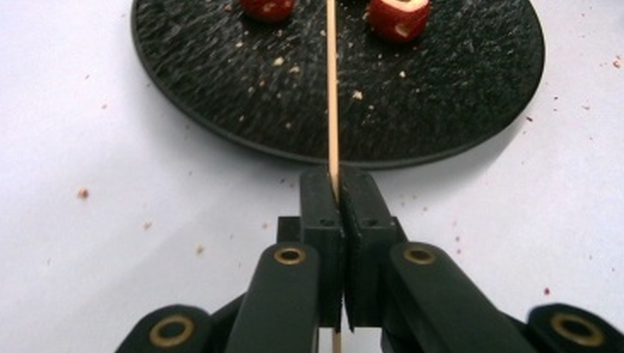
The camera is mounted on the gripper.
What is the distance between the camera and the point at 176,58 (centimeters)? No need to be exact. about 17 cm
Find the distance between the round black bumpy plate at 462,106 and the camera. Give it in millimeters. about 169 mm
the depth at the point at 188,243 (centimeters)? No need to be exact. about 14 cm
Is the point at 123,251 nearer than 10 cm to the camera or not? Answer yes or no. no
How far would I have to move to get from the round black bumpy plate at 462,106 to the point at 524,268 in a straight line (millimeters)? about 72 mm
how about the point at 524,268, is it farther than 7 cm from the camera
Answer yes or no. yes
